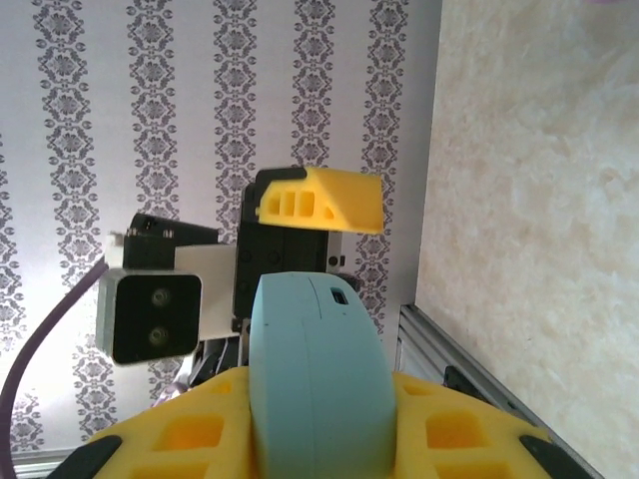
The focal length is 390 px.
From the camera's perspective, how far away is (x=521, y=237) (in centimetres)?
45.4

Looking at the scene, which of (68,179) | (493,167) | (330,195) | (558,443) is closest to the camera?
(558,443)

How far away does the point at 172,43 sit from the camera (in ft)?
2.121

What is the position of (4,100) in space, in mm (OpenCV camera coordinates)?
(-503, -229, 620)

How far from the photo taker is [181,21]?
2.108 feet

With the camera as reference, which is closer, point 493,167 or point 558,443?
point 558,443

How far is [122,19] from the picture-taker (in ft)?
2.053

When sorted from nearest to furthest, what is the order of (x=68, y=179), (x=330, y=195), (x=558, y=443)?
(x=558, y=443) → (x=330, y=195) → (x=68, y=179)

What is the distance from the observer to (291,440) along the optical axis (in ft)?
0.214

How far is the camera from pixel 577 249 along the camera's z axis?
37.6 cm

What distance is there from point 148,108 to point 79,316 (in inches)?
15.66

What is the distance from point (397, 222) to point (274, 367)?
2.410ft

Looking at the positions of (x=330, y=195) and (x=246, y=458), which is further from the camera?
(x=330, y=195)

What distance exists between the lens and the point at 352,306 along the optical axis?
8.7cm

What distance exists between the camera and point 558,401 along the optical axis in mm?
398

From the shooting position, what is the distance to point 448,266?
2.044 ft

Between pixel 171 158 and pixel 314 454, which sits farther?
pixel 171 158

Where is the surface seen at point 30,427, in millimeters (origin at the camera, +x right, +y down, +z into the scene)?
(-560, 356, 752)

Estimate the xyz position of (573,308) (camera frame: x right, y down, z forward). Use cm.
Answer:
(24.8, 6.4, 38.0)

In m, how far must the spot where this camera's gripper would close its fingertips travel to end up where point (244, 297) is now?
0.121

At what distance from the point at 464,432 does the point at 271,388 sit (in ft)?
0.121

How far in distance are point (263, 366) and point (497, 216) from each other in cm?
49.4

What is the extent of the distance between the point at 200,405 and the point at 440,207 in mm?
624

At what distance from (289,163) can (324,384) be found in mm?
679

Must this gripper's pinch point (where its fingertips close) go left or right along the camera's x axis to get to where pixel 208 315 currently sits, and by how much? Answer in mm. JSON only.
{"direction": "left", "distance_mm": 61}

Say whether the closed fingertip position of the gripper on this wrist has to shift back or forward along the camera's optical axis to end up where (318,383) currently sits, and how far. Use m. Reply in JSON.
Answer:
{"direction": "back", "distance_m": 0.024}

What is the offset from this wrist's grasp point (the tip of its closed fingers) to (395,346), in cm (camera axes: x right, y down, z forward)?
(16.3, 18.6, 74.9)
